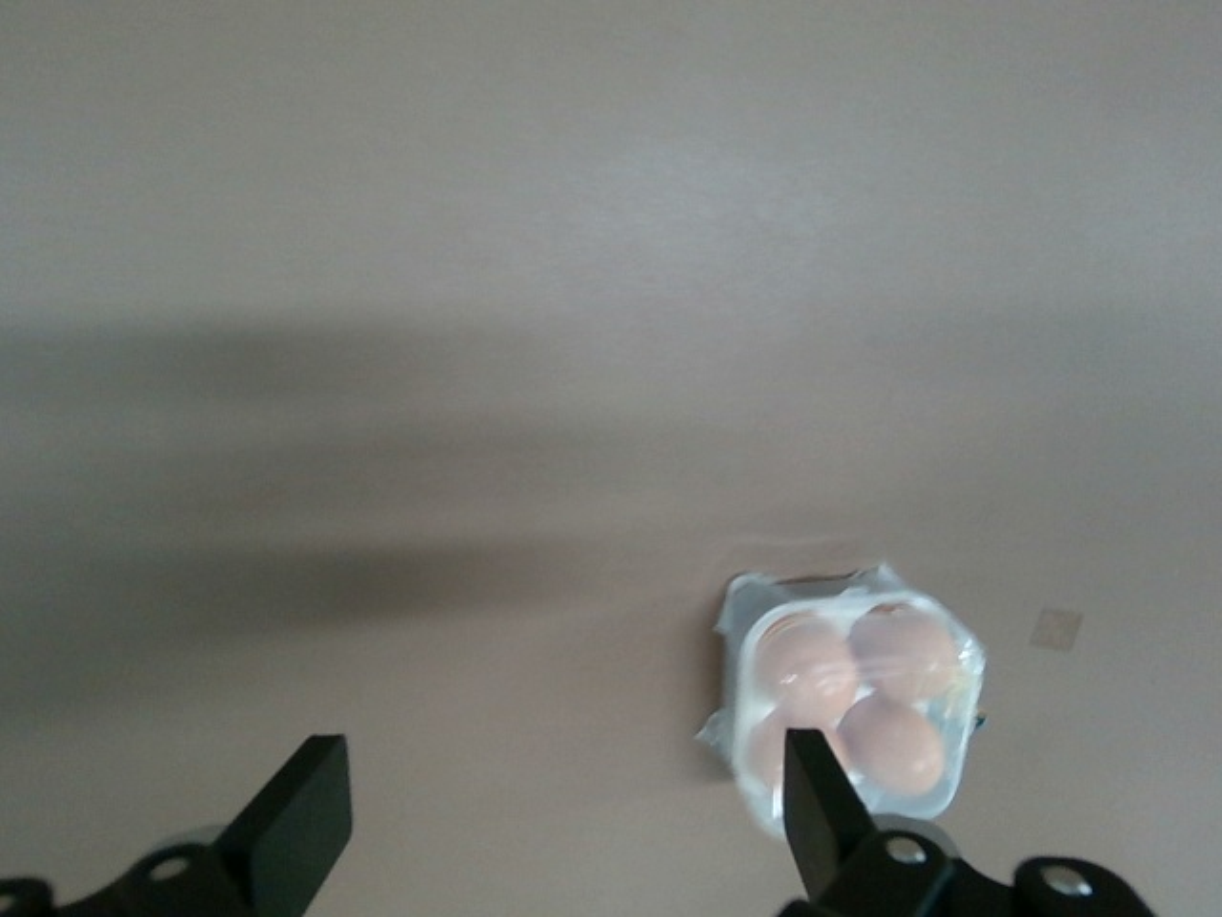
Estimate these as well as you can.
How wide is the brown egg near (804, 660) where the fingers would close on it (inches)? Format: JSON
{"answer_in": 1.8}

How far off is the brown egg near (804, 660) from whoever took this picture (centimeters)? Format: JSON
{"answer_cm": 31.1}

